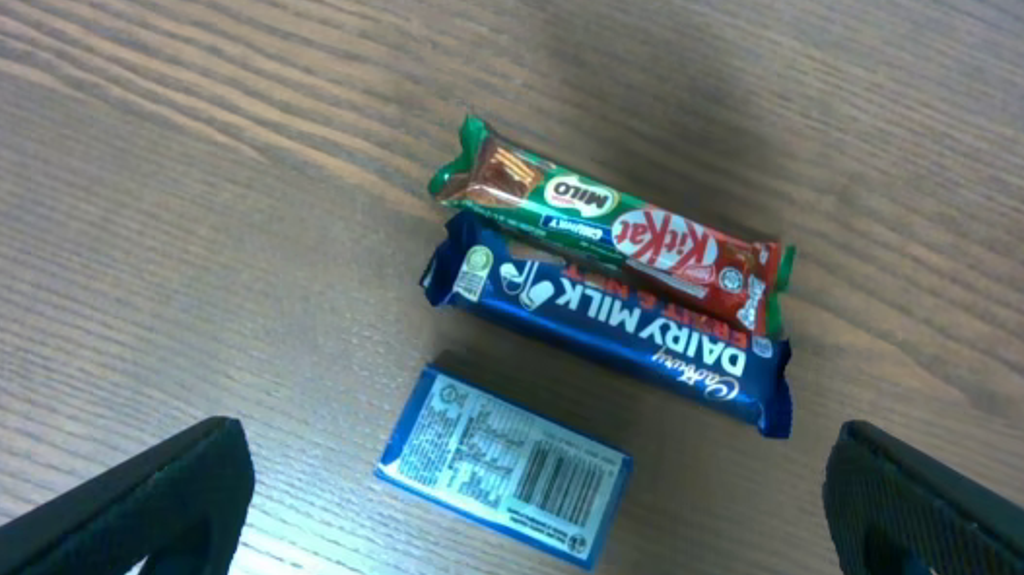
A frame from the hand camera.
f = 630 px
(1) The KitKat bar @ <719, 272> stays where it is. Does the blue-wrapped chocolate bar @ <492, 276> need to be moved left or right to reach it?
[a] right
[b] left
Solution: [a] right
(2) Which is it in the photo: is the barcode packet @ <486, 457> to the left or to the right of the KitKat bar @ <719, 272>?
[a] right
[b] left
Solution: [b] left
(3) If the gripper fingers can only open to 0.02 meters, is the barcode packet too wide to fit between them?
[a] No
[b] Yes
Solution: [b] Yes
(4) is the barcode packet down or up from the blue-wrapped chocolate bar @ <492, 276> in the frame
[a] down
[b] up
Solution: [a] down
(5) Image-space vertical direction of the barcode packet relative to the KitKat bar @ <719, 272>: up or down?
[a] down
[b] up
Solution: [a] down
